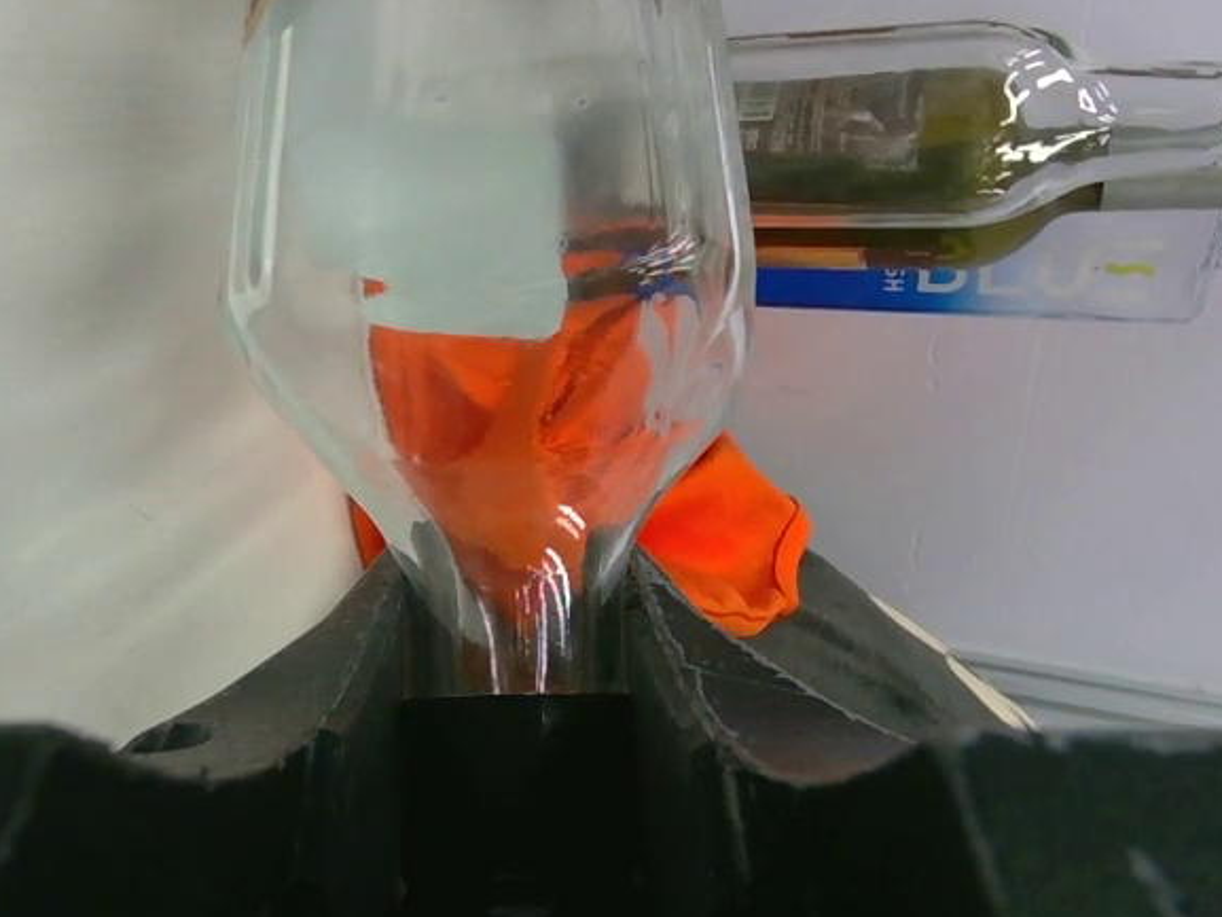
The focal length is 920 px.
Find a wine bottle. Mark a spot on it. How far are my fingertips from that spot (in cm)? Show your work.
Where the fingertips would meet: at (521, 559), depth ~ 15.0 cm
Wine bottle: at (937, 123), depth ~ 25.4 cm
Ahead = object depth - fingertip depth = 25.4 - 15.0 = 10.4 cm
Right of the fingertips ~ 11.5 cm
Down from the fingertips ~ -11.0 cm
Distance = sqrt(ahead**2 + right**2 + down**2) = sqrt(10.4**2 + 11.5**2 + (-11.0)**2) = 19.0 cm
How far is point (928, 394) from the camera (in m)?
0.636
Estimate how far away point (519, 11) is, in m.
0.113
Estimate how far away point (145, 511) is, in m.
0.224
